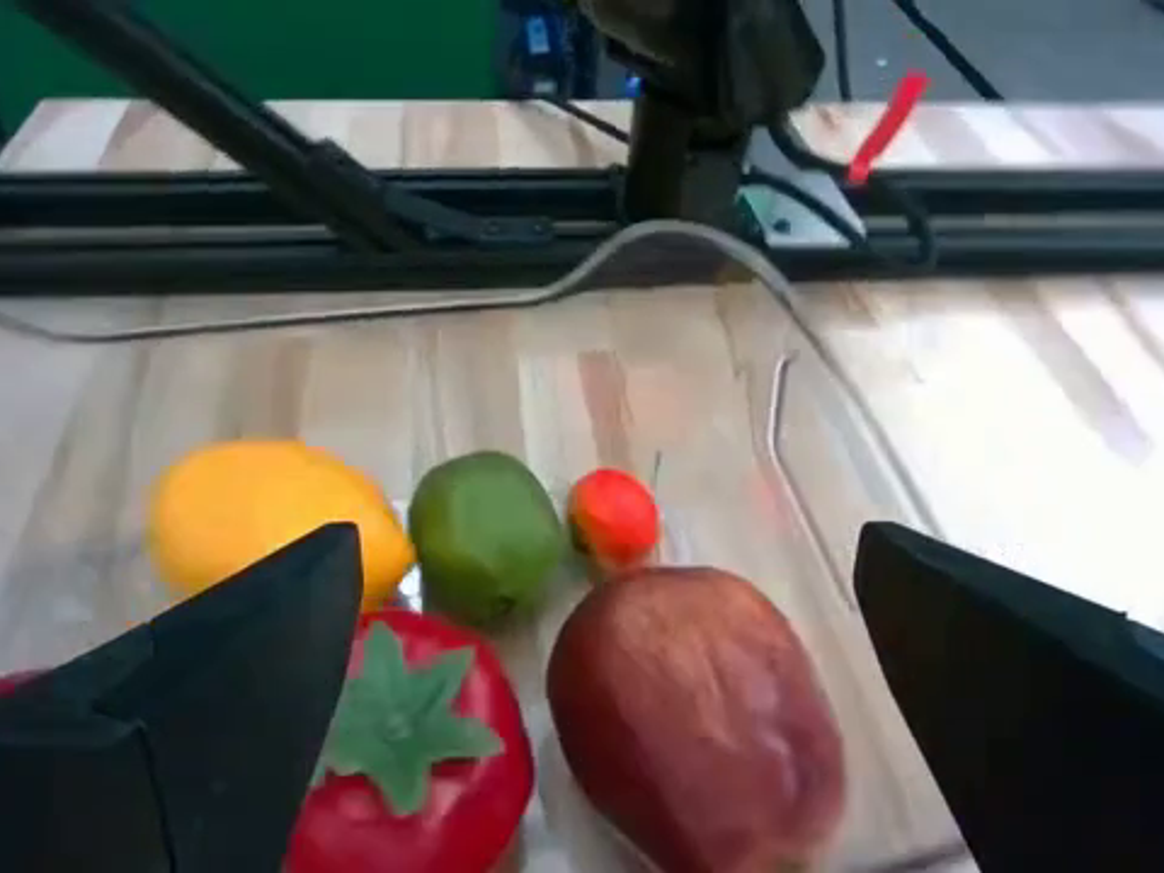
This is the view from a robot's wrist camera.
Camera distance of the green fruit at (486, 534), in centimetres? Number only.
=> 22.6
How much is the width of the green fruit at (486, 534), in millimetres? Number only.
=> 43
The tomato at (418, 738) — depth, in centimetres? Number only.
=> 16.2
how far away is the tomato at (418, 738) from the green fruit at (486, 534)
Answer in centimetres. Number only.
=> 7.2
